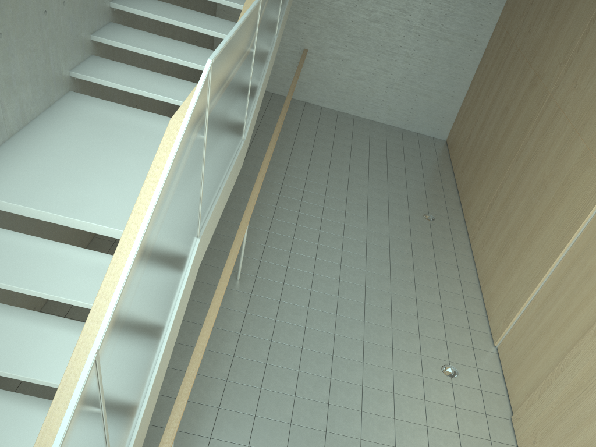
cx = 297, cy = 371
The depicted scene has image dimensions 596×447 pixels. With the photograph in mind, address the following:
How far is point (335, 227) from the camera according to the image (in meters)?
6.71

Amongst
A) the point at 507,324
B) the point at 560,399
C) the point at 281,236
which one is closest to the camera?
the point at 560,399

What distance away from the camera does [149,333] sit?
243cm

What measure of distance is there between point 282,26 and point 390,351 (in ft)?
11.5

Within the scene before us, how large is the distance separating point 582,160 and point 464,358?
2215 mm

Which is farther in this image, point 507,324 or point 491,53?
point 491,53

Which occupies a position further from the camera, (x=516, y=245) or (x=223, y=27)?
(x=516, y=245)

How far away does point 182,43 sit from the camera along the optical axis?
4721 mm

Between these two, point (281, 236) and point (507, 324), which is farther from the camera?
point (281, 236)

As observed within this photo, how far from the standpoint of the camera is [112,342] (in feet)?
6.12

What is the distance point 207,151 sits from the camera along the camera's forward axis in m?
2.81

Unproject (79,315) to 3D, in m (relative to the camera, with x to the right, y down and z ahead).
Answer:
(-2.07, -0.53, 4.68)

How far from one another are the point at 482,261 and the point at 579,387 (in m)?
3.03

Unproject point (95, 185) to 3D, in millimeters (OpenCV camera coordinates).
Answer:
(-1383, -1269, 3381)

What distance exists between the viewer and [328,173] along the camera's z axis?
305 inches

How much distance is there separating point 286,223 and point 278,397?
2963 millimetres

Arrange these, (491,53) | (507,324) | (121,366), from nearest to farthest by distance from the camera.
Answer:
1. (121,366)
2. (507,324)
3. (491,53)

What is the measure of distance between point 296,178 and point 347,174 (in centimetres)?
96

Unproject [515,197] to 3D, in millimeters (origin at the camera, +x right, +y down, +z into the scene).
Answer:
(2667, -2128, 6049)

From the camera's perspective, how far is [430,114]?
9.43 meters

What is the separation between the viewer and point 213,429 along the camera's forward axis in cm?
416

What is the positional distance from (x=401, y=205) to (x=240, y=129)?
4.22 m

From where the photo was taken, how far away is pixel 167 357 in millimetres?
2946
